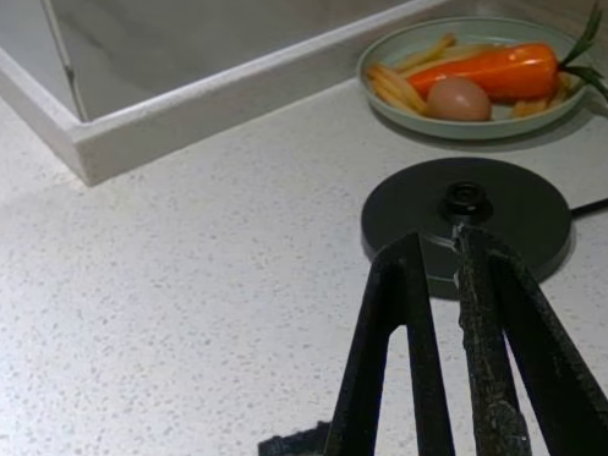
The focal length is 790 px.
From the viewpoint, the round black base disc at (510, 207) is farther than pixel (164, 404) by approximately 7.6 cm.
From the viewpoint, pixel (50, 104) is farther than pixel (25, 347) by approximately 15.4 cm.
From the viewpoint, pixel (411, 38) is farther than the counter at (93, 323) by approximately 22.1 cm.
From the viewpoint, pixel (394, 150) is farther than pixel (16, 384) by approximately 14.9 cm.
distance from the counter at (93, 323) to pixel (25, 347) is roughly 4.1 cm
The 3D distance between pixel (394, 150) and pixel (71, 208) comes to 24.3 cm.
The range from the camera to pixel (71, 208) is 59.8 cm.
